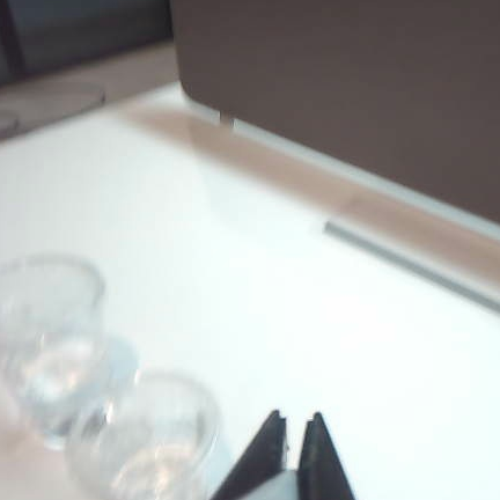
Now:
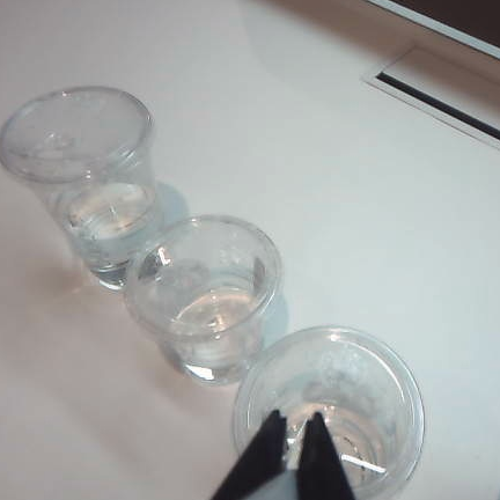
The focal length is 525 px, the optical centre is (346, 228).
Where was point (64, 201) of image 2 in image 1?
[15, 363]
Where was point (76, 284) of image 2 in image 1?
[21, 445]
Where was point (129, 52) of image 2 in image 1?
[93, 214]
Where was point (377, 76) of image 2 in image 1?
[325, 227]
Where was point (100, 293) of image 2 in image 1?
[42, 453]
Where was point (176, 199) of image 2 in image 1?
[128, 353]
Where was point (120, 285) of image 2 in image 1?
[63, 444]
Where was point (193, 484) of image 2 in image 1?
out of view
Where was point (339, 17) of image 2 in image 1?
[290, 177]
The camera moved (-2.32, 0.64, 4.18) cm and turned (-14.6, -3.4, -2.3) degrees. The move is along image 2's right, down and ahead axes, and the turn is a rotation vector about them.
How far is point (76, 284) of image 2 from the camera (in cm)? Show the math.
Same point in image 1: (21, 445)
Lens distortion: small
Corrected for the turn = (21, 445) rotated by (14.6, 3.4, 2.3) degrees = (76, 285)
Parallax in y = 285 − 284 = 1 px, too small to triangulate
Estimated depth ≈ 44.2 cm
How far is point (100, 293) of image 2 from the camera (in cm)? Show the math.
Same point in image 1: (42, 453)
Lens distortion: small
Corrected for the turn = (42, 453) rotated by (14.6, 3.4, 2.3) degrees = (95, 293)
Parallax in x = 95 − 100 = -5 px, too small to triangulate
Estimated depth ≈ 43.7 cm
